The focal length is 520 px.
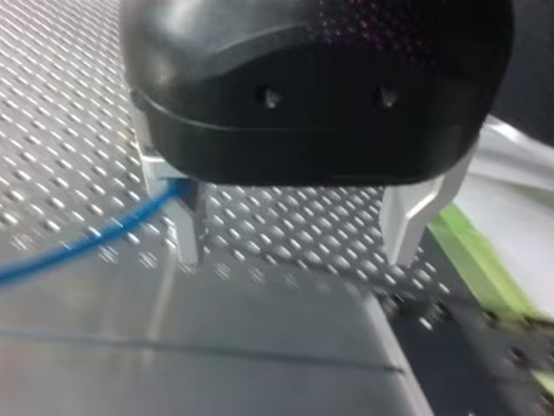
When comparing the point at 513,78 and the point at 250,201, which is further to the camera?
the point at 513,78

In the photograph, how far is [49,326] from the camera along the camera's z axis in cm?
21.4

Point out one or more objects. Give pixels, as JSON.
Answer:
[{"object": "blue cable", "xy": [14, 267]}]

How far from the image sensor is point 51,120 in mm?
348

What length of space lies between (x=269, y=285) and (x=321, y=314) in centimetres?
3.2

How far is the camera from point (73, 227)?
0.882ft

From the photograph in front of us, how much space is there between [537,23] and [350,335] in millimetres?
708

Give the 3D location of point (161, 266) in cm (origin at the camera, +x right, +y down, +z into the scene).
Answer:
(-5.9, 3.0, 26.8)

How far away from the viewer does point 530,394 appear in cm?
28.5

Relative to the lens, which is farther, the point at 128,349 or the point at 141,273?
the point at 141,273

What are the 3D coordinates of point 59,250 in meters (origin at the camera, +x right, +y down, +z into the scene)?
(-0.105, 0.021, 0.252)

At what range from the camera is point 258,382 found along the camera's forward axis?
0.752 ft

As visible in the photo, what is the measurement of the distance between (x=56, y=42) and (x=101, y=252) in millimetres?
275

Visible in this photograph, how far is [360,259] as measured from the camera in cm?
33.9

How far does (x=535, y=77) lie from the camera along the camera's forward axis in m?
0.806

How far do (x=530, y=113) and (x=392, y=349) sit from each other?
0.668 m

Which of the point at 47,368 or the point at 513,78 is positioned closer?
the point at 47,368

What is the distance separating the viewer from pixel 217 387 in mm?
219
